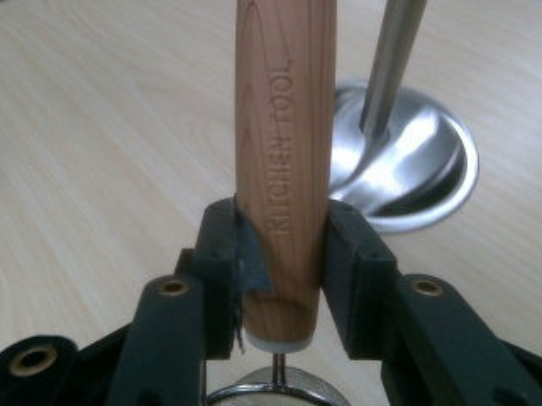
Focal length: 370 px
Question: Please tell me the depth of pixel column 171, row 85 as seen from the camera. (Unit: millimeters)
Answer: approx. 316mm

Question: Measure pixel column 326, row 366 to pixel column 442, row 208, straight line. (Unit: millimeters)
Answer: approx. 119mm

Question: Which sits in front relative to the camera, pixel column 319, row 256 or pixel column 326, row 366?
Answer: pixel column 319, row 256

